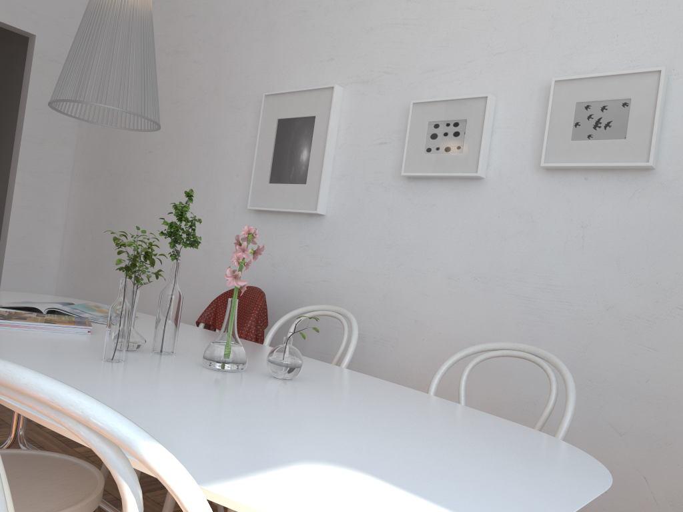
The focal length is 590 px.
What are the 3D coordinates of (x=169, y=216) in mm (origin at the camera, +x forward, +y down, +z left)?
(3112, -263, 907)

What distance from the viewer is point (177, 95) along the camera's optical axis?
317 centimetres

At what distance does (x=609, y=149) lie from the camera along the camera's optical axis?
168 centimetres

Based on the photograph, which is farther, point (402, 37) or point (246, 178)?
point (246, 178)

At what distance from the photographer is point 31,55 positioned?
3624 millimetres

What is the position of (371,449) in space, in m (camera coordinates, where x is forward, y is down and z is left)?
(0.92, 0.29, -0.05)

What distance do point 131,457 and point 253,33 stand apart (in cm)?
247

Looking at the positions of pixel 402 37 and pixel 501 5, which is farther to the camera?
pixel 402 37

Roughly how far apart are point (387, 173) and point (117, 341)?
1.26 metres

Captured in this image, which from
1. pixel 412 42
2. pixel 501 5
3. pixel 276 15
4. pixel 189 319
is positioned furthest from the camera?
pixel 189 319

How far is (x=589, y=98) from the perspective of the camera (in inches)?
68.2

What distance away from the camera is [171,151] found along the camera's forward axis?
3.15 metres

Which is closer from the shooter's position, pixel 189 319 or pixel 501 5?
pixel 501 5

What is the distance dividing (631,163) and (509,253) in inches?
17.3

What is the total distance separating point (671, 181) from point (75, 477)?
5.48ft

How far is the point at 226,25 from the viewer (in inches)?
116

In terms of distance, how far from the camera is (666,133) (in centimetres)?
164

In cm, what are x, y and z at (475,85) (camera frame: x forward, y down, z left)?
(203, -62, -46)

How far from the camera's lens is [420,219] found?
2119mm

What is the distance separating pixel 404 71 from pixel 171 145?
1485mm

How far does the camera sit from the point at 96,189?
11.9ft

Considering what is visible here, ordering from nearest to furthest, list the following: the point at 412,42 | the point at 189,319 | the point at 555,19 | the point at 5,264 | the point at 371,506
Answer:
the point at 371,506
the point at 555,19
the point at 412,42
the point at 189,319
the point at 5,264

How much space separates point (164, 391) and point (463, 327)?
1.14 meters
